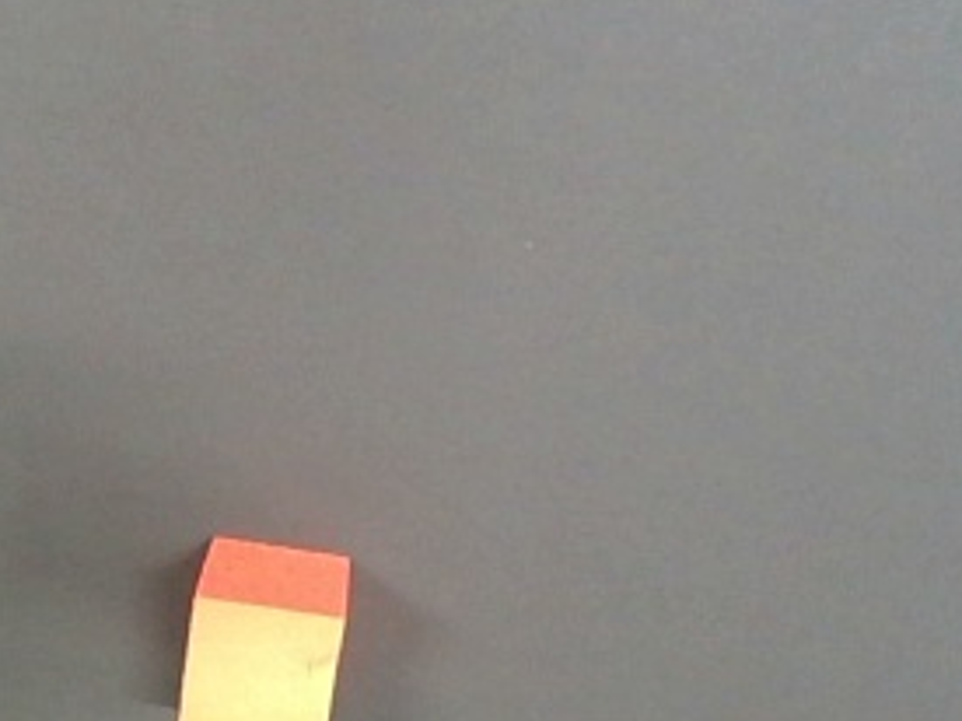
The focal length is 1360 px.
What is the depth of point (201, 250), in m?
0.555
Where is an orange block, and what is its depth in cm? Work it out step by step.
Location: (267, 603)
Edges: (189, 635), (338, 657)
Apparent size = sqrt((338 - 189)^2 + (657 - 635)^2) = 151 px
True size: about 5.9 cm
Depth = focal length * true size / apparent size = 1360 * 5.9 / 151 = 53.1 cm
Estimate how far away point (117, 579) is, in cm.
59.3
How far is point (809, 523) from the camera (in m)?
0.565
